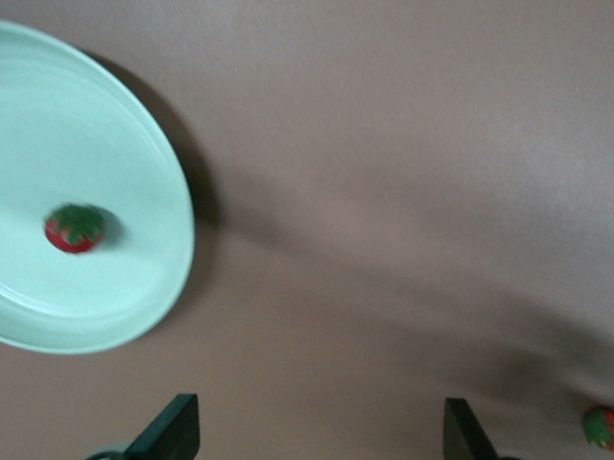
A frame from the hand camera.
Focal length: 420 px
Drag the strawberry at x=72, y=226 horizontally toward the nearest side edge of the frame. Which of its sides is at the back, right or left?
Right.
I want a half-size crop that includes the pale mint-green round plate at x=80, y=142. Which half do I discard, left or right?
Right.
